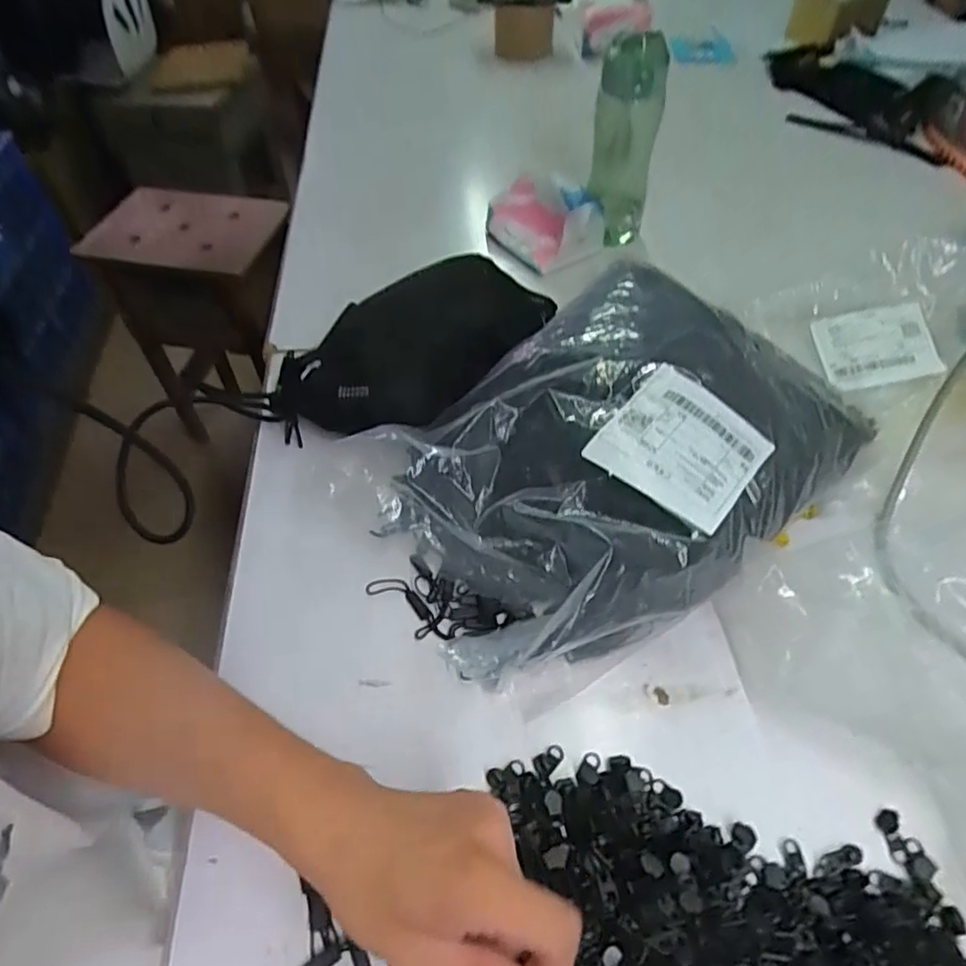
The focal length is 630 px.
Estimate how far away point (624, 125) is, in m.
0.671
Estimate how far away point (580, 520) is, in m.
0.428
